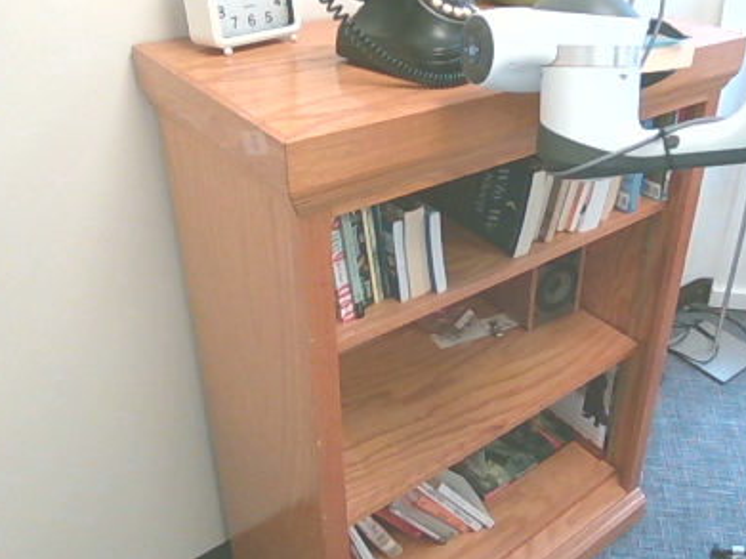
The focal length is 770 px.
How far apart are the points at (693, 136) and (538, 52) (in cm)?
16.3
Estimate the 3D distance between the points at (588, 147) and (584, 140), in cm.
0.8
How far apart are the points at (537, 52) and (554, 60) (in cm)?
1.8
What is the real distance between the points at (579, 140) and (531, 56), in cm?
9.2
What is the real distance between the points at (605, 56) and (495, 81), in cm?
11.5
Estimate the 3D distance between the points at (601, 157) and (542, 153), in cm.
6.0
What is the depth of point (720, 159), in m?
0.676
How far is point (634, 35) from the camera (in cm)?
71.1
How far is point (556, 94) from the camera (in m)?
0.727
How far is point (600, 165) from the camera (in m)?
0.722
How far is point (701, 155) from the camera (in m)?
0.683
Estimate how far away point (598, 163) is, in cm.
72.2
